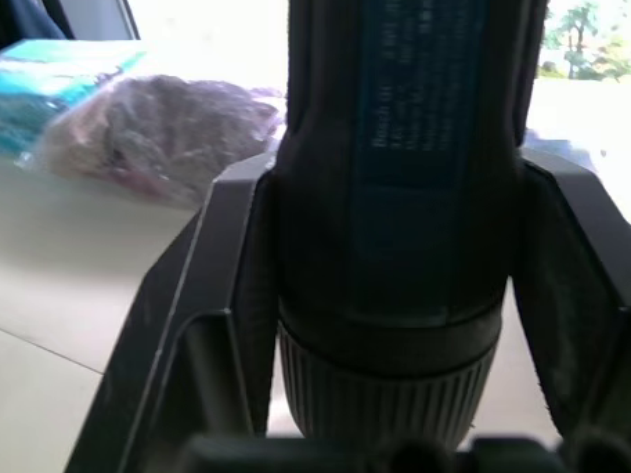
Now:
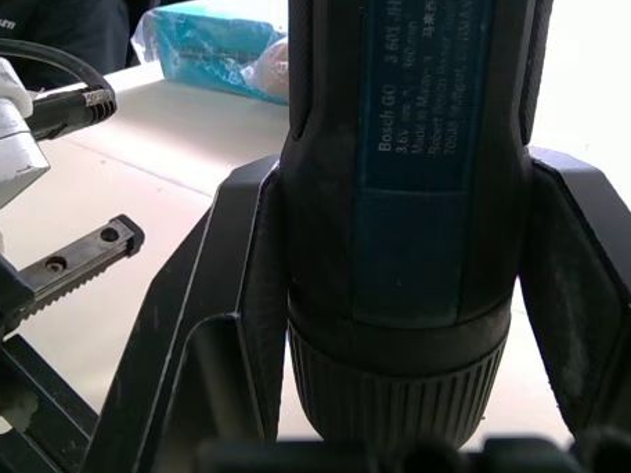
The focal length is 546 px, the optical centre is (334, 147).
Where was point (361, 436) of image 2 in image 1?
on the gripper
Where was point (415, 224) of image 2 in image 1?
moved
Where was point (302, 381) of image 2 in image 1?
on the gripper
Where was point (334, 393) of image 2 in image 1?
on the gripper
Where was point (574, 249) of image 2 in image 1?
on the gripper
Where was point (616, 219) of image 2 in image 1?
on the gripper
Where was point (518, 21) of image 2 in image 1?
on the gripper
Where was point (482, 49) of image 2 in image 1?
on the gripper
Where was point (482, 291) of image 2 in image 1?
on the gripper
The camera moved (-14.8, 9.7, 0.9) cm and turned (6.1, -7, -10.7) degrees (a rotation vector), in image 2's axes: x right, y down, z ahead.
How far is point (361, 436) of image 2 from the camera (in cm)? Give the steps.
In image 1: it moves with the camera, so can't triangulate
Depth ≈ 8.5 cm
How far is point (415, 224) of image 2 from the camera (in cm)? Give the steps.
In image 1: it moved, so can't triangulate
Depth ≈ 7.2 cm
